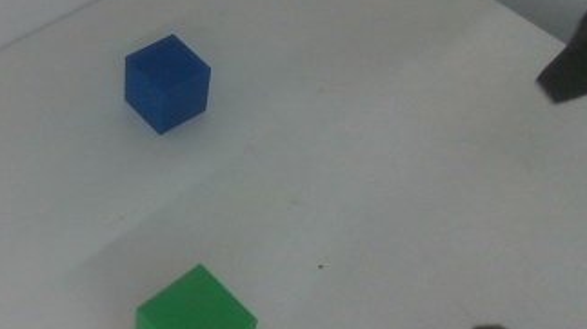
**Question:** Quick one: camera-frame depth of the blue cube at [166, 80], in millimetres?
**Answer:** 676 mm

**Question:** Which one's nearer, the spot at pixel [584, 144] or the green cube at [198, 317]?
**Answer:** the green cube at [198, 317]

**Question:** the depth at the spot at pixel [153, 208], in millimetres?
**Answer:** 652 mm

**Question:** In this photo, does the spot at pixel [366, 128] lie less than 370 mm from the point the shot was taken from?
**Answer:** no

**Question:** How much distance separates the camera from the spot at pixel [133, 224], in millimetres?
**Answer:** 639 mm

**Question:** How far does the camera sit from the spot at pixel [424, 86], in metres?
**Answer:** 0.778 m

